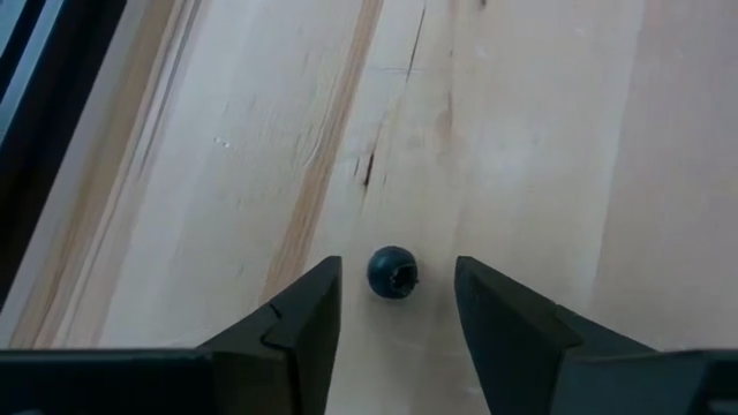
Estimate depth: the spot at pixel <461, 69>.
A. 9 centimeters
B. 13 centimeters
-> B
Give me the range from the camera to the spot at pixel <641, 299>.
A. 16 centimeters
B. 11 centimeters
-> B
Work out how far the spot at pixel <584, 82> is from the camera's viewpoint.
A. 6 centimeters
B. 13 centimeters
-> B
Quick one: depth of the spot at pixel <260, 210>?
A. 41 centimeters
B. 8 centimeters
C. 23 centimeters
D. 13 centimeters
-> D
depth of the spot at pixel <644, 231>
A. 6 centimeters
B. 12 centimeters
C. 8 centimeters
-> B
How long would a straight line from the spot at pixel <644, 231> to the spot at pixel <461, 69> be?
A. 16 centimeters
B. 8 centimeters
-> B
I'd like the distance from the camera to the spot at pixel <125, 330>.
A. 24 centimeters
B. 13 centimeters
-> B
